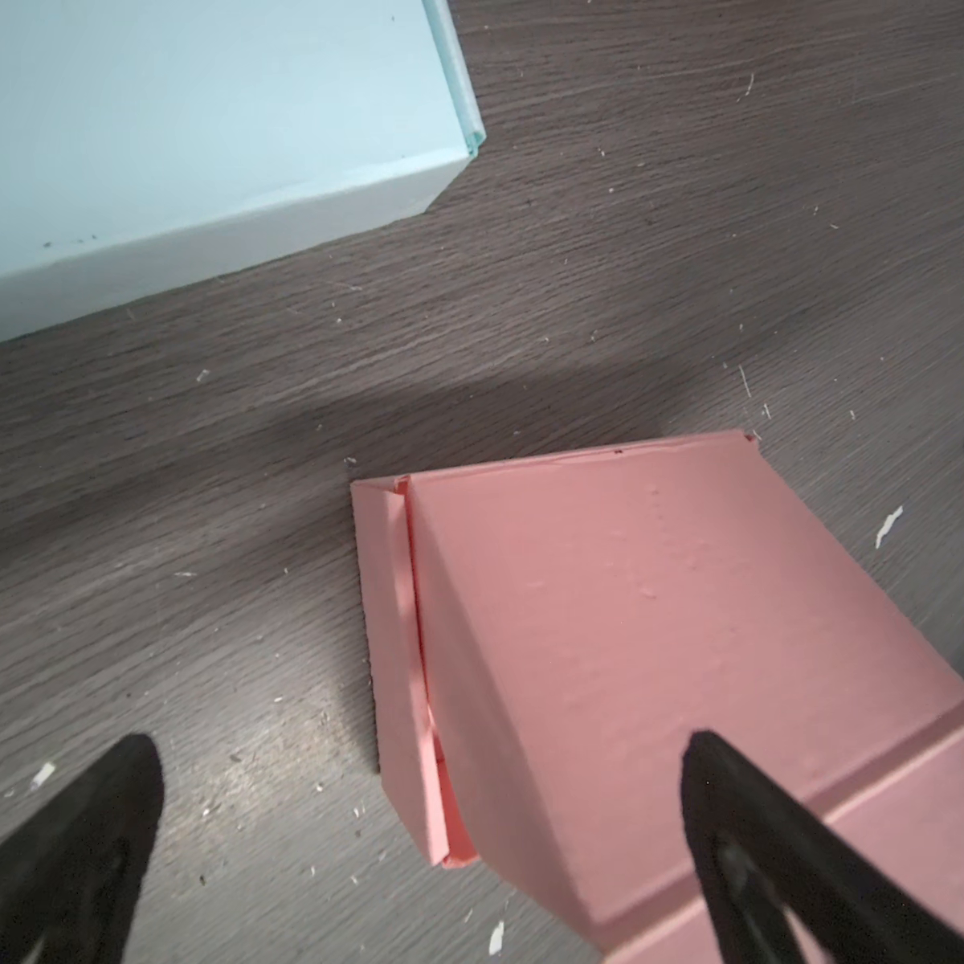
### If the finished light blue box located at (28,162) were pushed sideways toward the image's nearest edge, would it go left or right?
left

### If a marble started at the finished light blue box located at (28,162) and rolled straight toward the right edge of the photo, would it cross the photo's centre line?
yes

